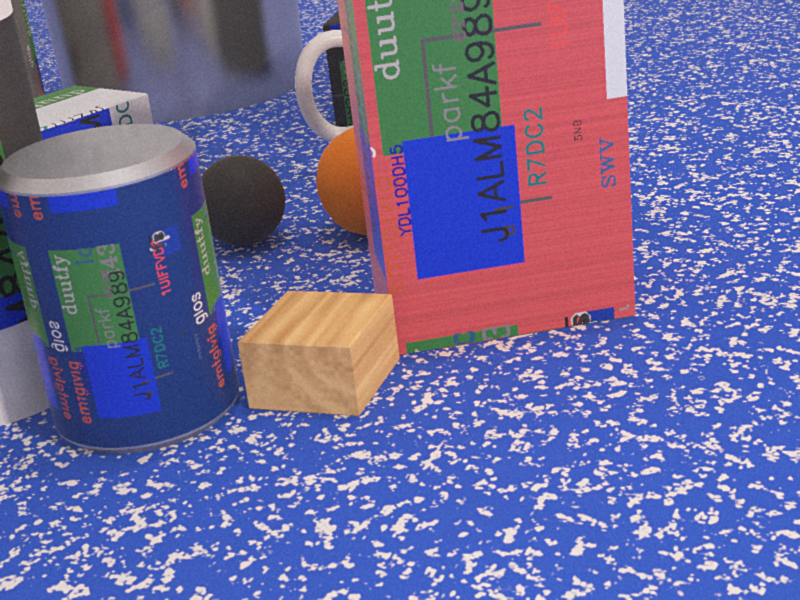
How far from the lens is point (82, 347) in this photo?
0.454 metres

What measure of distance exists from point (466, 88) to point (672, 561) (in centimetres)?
20.2

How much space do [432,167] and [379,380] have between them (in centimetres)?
8.7

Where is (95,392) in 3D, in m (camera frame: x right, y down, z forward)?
(-0.112, 0.034, 0.461)

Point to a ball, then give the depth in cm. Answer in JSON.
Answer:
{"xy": [243, 200], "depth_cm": 64.0}

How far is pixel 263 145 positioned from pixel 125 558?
18.66 inches

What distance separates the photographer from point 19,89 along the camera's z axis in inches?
19.22

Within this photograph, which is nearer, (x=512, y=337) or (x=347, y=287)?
(x=512, y=337)

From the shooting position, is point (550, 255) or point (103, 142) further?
point (550, 255)

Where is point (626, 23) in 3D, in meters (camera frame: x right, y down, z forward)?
(0.194, -0.236, 1.070)

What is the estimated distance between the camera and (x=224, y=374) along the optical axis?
0.486 metres

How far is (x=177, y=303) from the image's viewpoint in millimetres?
457

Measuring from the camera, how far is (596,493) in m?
0.415

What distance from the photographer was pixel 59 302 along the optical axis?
0.448 metres

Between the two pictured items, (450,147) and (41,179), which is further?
(450,147)

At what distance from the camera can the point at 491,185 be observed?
50.3 centimetres

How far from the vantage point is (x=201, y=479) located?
0.451 m

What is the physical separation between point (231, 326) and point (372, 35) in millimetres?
165
